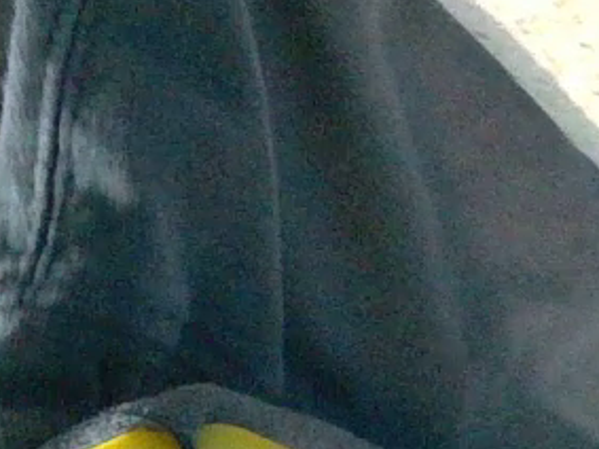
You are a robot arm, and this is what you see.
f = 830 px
* **farther item, the t-shirt located at <202, 85> vs pixel <331, 64>:** Pixel <331, 64>
* **camera-nearest of pixel <451, 56> and pixel <159, 270>:** Pixel <159, 270>
* **viewer distance to pixel <371, 183>:** 0.187 metres
